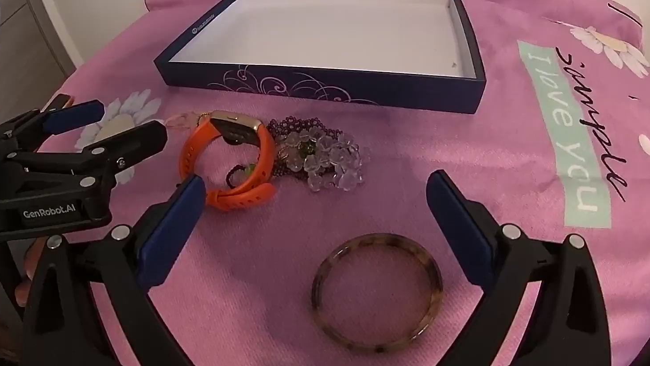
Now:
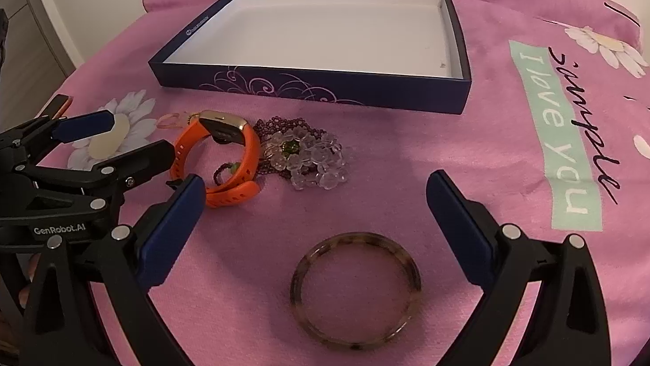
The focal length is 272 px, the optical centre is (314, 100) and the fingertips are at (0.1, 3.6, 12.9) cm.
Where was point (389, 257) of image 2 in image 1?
[410, 258]
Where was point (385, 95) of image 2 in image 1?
[399, 95]
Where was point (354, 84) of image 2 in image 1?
[368, 84]
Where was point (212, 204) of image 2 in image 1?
[225, 208]
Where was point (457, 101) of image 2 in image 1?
[470, 100]
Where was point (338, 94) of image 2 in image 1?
[352, 94]
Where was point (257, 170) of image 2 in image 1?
[273, 171]
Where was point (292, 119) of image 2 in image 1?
[306, 119]
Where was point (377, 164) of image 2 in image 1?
[395, 164]
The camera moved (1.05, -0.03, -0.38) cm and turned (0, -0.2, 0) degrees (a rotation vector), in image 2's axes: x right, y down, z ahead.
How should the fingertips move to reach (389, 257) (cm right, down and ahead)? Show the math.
Same point in image 1: (410, 258)
Lens distortion: too large to triangulate
Depth by eye ≈ 11.8 cm
Right of the camera ≈ 3.8 cm
Down from the camera ≈ 8.0 cm
Offset = (right, down, depth) - fingertips = (3.8, 8.0, 11.8) - (0.1, 3.6, 12.9) = (3.7, 4.4, -1.1) cm
Between the fingers? no
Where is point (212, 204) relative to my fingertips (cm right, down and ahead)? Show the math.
Same point in image 1: (225, 208)
Lens distortion: too large to triangulate
Depth by eye ≈ 15.0 cm
Right of the camera ≈ -6.2 cm
Down from the camera ≈ 6.4 cm
Offset = (right, down, depth) - fingertips = (-6.2, 6.4, 15.0) - (0.1, 3.6, 12.9) = (-6.3, 2.8, 2.1) cm
Between the fingers? no
